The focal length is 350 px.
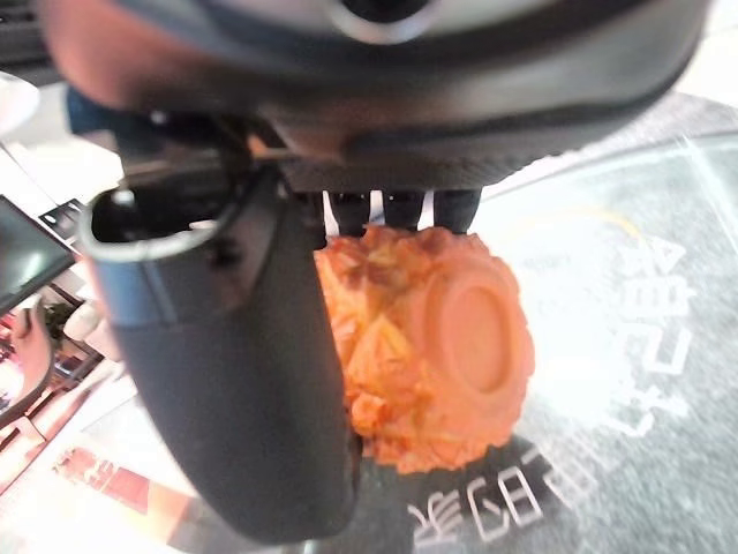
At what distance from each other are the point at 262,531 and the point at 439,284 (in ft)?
0.221

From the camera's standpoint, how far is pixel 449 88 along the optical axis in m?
0.046

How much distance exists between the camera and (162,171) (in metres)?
0.047

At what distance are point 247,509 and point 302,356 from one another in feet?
0.099

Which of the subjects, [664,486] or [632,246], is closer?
[664,486]

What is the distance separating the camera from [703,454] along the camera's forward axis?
0.246 ft

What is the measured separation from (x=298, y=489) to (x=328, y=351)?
0.98 inches

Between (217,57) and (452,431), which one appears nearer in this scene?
(217,57)

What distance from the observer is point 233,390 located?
0.051 metres

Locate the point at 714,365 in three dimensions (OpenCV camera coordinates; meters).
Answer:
(0.085, 0.020, 0.086)

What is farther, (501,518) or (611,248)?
(611,248)

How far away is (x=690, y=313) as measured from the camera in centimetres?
9.8

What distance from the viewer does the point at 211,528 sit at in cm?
15.3

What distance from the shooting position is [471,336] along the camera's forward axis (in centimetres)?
9.6

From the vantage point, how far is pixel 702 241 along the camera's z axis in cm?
11.1

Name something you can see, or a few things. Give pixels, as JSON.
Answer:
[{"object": "orange fruit", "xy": [434, 335]}]

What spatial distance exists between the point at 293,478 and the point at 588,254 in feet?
0.429

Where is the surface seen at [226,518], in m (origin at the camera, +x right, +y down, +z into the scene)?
(-0.026, 0.041, 0.062)
